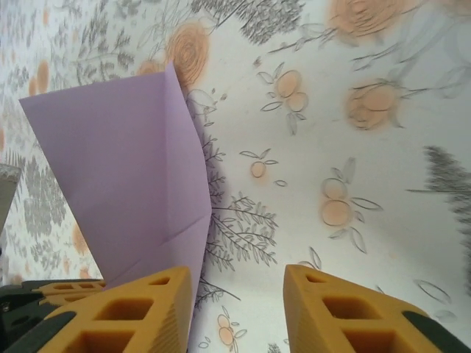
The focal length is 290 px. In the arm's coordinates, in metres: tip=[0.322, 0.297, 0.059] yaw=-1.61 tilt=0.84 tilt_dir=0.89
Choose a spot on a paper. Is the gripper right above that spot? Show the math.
Paper: at (118, 140)
Where the gripper would land: (306, 253)
Offset right in the image ≈ -0.091 m
Offset up in the image ≈ 0.054 m
Image right, in the arm's axes = (cos(yaw), sin(yaw)) = (cos(-1.61), sin(-1.61)) = (-0.039, -0.999)
Image up, in the arm's axes = (-sin(yaw), cos(yaw)) = (0.999, -0.039)
Move = offset right × image right + offset up × image up = -0.091 × (-0.039, -0.999) + 0.054 × (0.999, -0.039) = (0.057, 0.089) m
New position = tip + move = (0.322, 0.297) + (0.057, 0.089) = (0.379, 0.386) m
Length of the move = √(0.057² + 0.089²) = 0.106 m
Lined up (within 0.02 m)? 0.106 ≥ 0.02, so no
